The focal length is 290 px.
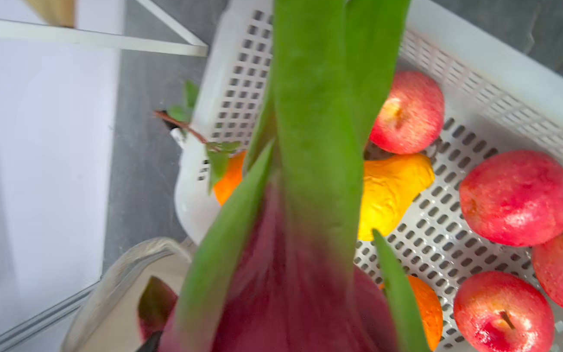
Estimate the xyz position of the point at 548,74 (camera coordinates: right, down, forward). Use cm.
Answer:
(11.8, -4.2, 13.0)

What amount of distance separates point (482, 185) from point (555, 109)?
74 millimetres

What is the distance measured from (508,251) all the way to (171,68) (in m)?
0.438

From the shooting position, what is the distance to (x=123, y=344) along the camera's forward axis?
23.4cm

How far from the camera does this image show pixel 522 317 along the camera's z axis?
0.200 metres

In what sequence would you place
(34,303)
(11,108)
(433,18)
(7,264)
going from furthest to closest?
(34,303)
(7,264)
(11,108)
(433,18)

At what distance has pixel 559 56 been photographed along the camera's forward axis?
0.202m

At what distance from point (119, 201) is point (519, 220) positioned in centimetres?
65.5

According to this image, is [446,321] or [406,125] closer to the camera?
[406,125]

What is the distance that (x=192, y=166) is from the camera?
0.940ft

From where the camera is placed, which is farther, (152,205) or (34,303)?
(34,303)

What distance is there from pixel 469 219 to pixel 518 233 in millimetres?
32

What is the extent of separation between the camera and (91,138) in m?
0.564

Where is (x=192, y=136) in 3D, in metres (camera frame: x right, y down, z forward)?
(-0.082, -0.034, 0.269)

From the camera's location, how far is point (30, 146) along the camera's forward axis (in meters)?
0.489

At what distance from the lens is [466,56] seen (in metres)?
0.145

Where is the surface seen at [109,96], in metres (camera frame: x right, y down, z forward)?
(-0.313, -0.136, 0.529)

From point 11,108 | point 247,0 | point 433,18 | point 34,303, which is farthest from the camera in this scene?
point 34,303

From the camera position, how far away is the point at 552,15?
19.9 cm

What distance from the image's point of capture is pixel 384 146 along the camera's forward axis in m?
0.228

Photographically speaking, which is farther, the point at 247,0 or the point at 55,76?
the point at 55,76

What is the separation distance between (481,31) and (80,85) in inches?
22.40

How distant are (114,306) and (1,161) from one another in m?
0.399
